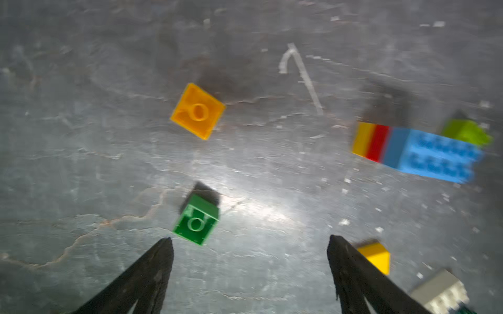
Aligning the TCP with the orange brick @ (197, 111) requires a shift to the left.
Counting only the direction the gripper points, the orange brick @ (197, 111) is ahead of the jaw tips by 78 mm.
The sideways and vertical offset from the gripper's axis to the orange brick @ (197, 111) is 43 mm left and 50 mm up.
